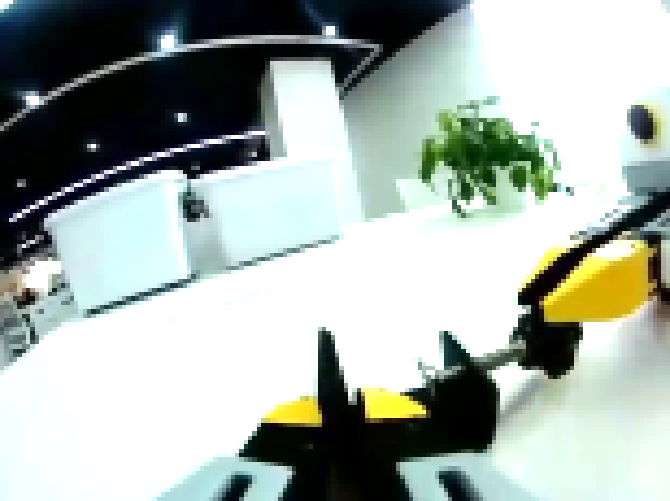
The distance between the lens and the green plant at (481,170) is 24.9 inches.
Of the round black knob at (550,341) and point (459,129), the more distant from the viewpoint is point (459,129).
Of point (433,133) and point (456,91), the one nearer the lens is point (456,91).
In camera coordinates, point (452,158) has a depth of 27.3 inches.
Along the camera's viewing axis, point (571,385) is 3.4 inches out.
